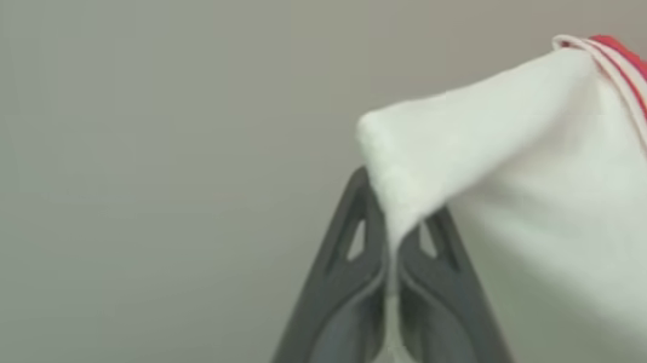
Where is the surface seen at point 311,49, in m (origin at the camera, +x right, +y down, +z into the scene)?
(-0.007, -0.085, 0.373)

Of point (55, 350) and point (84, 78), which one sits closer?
point (84, 78)

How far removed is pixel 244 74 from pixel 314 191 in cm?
10.3

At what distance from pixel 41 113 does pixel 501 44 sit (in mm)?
298

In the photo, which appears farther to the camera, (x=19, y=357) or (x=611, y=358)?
(x=19, y=357)

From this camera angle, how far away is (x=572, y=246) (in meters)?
0.134

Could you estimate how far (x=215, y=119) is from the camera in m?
0.389

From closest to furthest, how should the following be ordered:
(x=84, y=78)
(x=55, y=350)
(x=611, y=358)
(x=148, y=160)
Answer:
(x=611, y=358), (x=84, y=78), (x=148, y=160), (x=55, y=350)

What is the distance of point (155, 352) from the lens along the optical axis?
49.3 cm

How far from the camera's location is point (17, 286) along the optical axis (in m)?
0.438

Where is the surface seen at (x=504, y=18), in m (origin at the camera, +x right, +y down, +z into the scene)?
(0.121, -0.109, 0.383)

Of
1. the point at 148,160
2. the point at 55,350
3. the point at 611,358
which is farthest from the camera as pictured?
the point at 55,350

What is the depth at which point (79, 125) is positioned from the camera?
0.378m

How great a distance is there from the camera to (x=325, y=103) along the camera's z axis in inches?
15.58

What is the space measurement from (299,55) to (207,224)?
143 millimetres

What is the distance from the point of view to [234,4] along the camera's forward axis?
35.2 centimetres

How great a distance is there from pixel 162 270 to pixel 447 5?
27.8cm

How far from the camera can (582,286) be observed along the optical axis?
0.134 meters

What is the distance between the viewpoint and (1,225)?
16.10 inches

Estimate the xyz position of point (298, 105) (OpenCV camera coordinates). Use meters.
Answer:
(-0.016, -0.051, 0.394)

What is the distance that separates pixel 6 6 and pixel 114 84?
0.231ft

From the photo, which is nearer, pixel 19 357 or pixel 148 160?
pixel 148 160

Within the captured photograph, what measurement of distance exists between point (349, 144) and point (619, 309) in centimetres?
28.8
